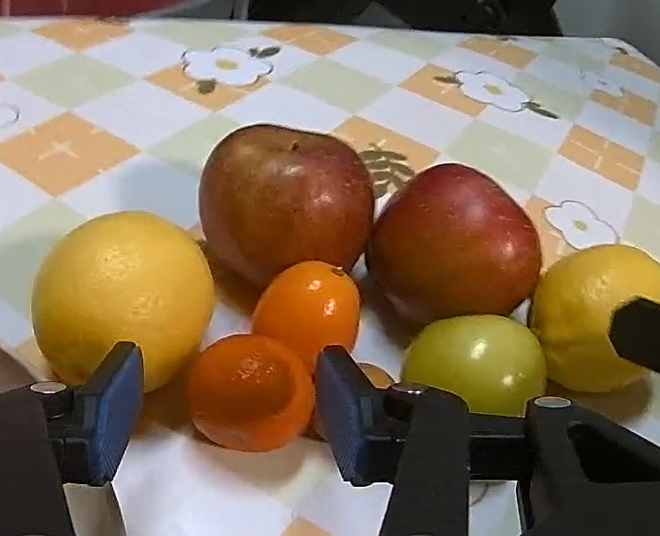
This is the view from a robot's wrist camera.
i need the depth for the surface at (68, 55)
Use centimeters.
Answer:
roughly 36.8 cm
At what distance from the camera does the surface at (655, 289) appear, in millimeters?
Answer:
roughly 221 mm
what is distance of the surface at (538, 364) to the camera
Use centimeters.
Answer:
roughly 20.2 cm
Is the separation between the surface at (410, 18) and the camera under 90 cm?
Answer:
no
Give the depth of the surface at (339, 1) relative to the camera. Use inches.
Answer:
roughly 52.1 in
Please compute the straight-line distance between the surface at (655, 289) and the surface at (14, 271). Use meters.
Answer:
roughly 0.242 m
